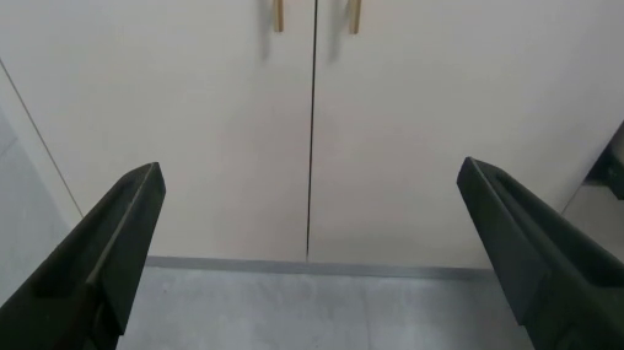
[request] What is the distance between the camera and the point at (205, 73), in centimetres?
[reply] About 48.7 cm.
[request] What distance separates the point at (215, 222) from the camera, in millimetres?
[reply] About 661 mm.
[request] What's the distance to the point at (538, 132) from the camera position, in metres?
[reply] About 0.549 m.
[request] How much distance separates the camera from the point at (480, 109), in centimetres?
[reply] About 52.6 cm.
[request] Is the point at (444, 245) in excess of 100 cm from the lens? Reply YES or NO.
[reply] NO.
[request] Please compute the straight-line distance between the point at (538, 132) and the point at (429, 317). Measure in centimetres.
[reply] About 40.5 cm.
